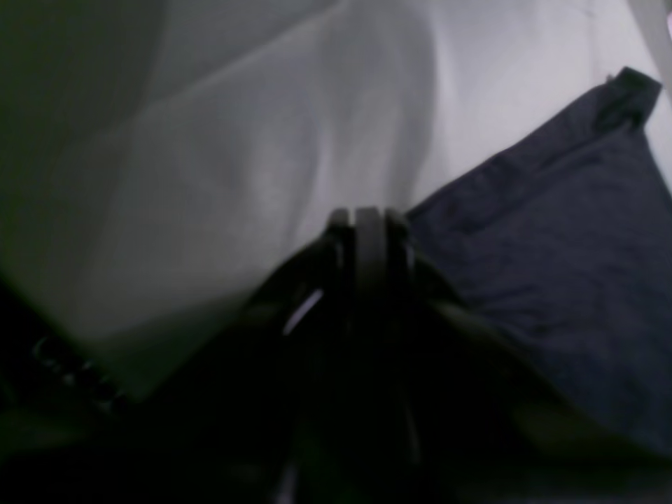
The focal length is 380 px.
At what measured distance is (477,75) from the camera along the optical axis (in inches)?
12.68

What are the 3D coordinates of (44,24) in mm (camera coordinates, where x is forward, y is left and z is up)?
(203, 149, 117)

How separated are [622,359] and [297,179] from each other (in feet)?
1.202

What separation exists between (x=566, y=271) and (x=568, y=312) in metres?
0.038

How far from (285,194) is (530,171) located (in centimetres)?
23.0

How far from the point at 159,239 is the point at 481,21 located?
32.4 centimetres

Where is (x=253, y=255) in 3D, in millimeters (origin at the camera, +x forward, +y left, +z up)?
(230, 48, -2)

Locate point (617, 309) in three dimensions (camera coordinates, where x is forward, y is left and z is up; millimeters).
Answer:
(365, -284, -58)

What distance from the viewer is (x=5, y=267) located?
0.604ft

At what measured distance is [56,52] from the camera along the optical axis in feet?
0.667

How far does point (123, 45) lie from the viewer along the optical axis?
0.216 metres

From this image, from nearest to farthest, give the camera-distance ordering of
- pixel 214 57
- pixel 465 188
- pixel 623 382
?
pixel 214 57
pixel 465 188
pixel 623 382

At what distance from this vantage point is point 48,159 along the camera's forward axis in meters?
0.196

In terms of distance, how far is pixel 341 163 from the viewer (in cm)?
26.0

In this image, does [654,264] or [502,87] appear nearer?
[502,87]

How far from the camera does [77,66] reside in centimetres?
20.6

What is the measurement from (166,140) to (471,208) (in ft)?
0.727

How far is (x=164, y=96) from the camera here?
0.726 feet

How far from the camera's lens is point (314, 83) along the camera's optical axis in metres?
0.259

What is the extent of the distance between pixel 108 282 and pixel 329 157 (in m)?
0.148

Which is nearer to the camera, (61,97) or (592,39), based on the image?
(61,97)

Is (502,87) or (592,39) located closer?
(502,87)

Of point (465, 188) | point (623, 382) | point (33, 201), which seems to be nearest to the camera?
point (33, 201)
